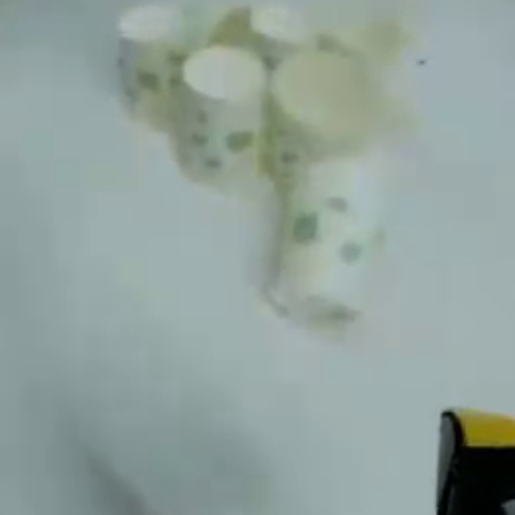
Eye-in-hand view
The paper cup @ 221,93 measures 6 centimeters across.
